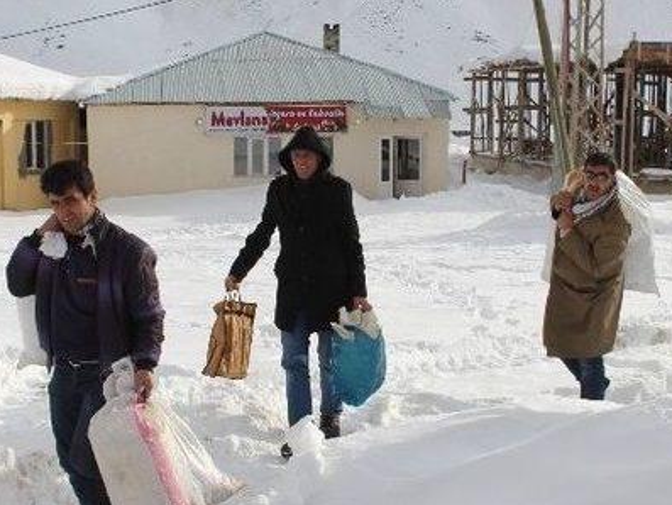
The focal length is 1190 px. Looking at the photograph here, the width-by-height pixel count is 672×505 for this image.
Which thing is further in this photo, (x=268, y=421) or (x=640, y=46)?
(x=640, y=46)

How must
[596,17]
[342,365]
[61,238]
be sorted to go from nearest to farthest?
[61,238], [342,365], [596,17]

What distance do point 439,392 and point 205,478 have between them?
8.87 ft

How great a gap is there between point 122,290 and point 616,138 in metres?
25.1

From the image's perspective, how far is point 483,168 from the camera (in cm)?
3210

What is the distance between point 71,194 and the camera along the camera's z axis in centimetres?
431

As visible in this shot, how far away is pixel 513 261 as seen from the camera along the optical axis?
14.8 m

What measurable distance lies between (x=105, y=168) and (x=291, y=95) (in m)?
4.10

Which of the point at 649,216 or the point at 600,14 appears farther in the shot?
the point at 600,14

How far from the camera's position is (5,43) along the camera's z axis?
160 ft

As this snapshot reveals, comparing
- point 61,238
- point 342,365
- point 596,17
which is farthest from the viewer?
point 596,17

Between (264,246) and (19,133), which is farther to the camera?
(19,133)

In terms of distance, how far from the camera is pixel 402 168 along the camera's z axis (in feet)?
86.1

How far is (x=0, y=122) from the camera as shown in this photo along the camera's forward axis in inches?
913

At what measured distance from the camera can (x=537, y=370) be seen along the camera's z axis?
7952 mm

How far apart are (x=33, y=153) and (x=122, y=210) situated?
2.65 m

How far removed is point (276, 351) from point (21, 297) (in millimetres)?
3745

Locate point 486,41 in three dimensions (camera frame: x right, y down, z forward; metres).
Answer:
(6.67, -9.33, 52.98)

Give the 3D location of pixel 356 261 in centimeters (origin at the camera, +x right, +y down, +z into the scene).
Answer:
(10, 4, 573)

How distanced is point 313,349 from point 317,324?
8.08ft

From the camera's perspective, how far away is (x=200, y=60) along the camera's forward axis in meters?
25.3

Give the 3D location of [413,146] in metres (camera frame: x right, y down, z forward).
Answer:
(1.70, -2.31, 26.09)

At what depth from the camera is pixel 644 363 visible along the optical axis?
7883mm
